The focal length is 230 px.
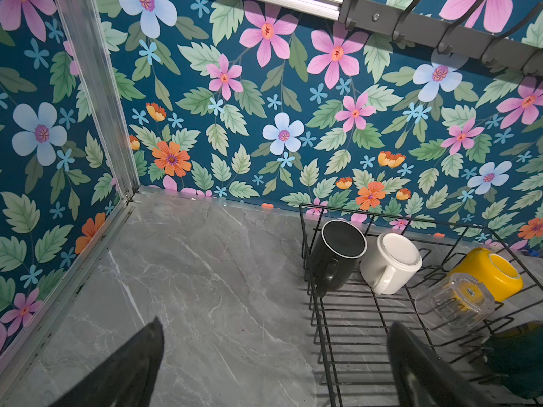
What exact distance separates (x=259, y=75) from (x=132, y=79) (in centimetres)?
24.3

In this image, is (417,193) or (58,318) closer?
(58,318)

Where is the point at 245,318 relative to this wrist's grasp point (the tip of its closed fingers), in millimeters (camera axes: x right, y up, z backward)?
(-46, -132, -293)

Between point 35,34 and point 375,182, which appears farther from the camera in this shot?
point 375,182

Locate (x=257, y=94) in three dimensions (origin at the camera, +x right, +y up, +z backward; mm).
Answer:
(-28, 197, -444)

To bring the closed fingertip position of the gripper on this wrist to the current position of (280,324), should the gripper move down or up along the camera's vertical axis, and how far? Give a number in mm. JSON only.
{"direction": "down", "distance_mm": 143}

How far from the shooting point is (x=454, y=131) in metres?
0.47

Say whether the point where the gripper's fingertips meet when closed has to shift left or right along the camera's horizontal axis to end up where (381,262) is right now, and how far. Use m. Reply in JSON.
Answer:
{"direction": "right", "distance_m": 0.197}

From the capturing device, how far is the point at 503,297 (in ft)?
1.28

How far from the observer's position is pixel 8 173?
32.0cm

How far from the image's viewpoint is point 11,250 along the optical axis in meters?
0.34

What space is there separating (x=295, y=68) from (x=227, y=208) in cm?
32.0

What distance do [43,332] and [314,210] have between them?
0.55 meters

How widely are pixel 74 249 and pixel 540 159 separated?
1005mm

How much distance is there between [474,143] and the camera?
0.48 meters

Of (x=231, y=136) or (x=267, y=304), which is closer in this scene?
(x=267, y=304)

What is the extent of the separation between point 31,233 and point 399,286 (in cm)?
62.8

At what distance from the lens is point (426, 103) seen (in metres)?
0.44

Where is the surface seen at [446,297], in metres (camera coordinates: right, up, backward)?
(0.292, -0.147, -0.372)

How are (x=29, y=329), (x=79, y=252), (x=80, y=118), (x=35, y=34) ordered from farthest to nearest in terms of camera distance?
(x=79, y=252), (x=80, y=118), (x=29, y=329), (x=35, y=34)

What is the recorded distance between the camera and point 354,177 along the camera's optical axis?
1.805 feet

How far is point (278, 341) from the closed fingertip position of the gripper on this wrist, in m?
0.32

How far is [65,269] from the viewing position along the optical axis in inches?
17.37

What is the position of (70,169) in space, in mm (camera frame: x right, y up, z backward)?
(-365, 59, -422)

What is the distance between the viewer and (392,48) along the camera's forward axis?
0.39 m

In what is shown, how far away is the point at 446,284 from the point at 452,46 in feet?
1.16

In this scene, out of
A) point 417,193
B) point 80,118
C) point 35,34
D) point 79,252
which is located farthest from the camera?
point 417,193
